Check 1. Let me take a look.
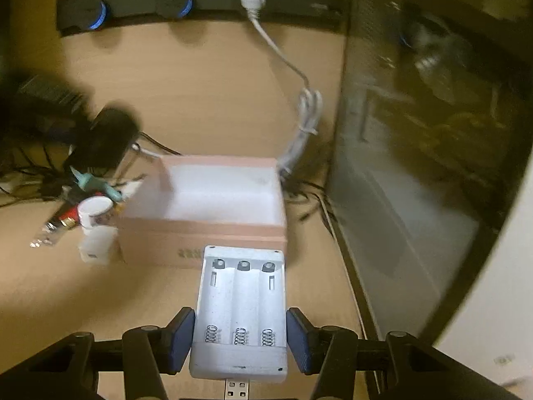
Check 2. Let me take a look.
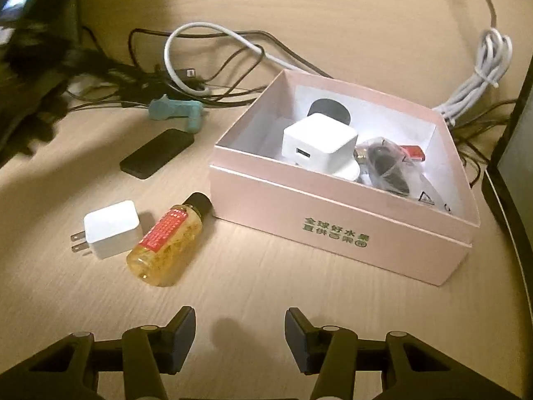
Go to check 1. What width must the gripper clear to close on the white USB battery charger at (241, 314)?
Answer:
38 mm.
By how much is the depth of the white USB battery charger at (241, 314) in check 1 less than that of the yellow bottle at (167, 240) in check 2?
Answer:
75 mm.
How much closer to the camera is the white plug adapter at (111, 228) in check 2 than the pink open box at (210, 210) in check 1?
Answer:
261 mm.
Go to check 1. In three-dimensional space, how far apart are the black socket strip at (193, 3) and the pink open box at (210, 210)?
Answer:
337 mm.
